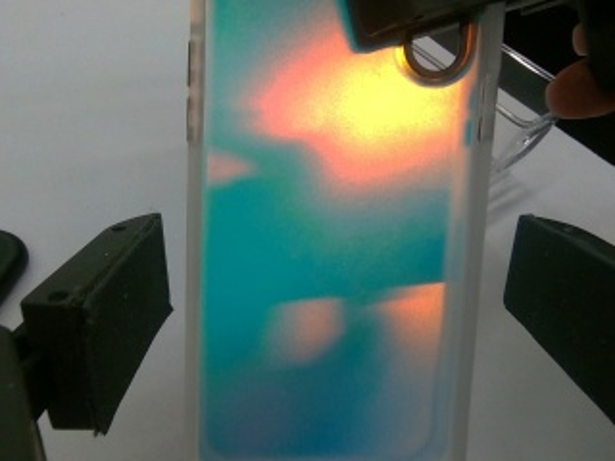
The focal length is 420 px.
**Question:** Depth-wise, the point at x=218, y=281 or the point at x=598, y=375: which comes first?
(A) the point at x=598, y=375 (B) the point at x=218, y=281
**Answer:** A

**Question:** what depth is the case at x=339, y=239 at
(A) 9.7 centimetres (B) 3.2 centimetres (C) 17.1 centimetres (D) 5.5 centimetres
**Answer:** A

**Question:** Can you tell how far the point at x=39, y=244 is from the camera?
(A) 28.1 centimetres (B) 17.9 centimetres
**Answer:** B

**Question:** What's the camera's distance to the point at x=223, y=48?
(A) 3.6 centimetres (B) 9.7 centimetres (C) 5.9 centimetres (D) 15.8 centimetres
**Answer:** B

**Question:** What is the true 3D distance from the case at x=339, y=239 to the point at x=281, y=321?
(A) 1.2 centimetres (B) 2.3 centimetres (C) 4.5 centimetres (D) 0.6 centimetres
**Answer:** B

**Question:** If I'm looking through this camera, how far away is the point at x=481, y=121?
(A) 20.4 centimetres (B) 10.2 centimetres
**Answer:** B

